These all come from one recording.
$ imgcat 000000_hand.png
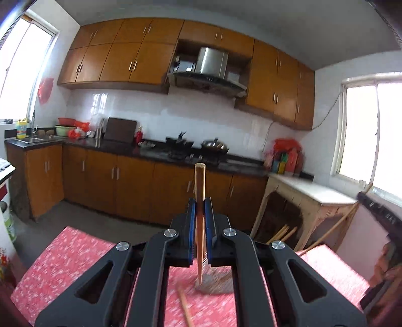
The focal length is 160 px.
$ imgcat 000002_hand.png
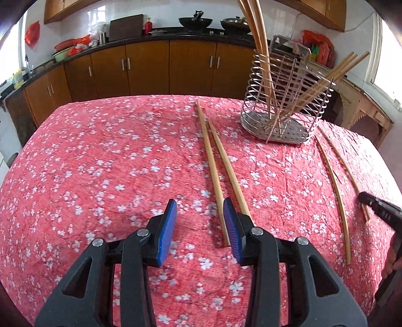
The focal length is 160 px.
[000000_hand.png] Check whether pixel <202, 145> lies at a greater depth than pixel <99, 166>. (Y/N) Y
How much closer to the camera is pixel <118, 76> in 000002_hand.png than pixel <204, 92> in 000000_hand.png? 75 cm
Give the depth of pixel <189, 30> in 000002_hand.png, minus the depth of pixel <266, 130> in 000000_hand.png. -100 cm
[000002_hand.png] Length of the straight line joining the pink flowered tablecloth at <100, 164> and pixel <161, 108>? 15 cm
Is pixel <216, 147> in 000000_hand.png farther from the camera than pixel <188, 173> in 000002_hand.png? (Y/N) Y
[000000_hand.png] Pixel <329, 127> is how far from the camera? 142 cm
